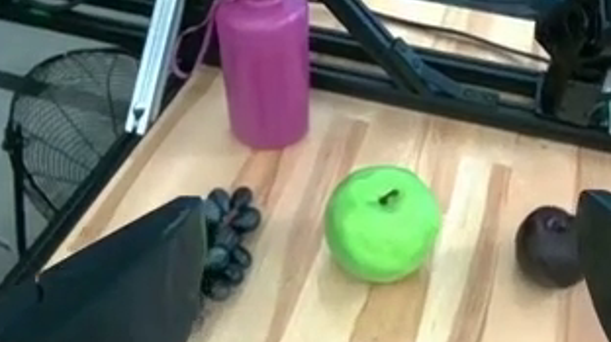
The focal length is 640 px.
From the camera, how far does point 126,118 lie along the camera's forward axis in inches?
23.20

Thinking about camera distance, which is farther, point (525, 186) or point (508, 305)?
point (525, 186)

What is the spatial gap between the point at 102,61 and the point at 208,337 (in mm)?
772

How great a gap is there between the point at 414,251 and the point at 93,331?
0.375 m

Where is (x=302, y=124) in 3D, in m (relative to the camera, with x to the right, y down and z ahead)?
(-0.001, -0.042, 0.560)

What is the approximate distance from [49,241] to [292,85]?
22.1 cm

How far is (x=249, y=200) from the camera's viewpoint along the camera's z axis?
19.72 inches

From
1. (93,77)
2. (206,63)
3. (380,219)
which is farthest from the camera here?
(93,77)

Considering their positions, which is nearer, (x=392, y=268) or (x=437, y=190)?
(x=392, y=268)

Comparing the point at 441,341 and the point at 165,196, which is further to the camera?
the point at 165,196

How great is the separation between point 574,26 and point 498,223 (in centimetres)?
16.5

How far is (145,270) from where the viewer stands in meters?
0.083

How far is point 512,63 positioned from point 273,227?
30.6 cm

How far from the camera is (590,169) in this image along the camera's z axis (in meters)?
0.541

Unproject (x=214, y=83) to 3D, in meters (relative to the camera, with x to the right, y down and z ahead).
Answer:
(-0.088, -0.087, 0.627)

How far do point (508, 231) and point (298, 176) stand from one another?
0.576 feet

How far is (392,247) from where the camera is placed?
1.395ft

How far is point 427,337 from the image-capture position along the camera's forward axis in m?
0.440

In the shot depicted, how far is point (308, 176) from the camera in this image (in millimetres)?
540

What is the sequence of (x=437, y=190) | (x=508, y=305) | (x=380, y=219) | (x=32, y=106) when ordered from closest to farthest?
(x=380, y=219) < (x=508, y=305) < (x=437, y=190) < (x=32, y=106)

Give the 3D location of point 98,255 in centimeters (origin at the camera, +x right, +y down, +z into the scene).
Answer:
(-2.6, 1.0, 8.2)

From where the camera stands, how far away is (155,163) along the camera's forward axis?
0.554m

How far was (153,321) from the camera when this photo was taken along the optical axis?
86 mm
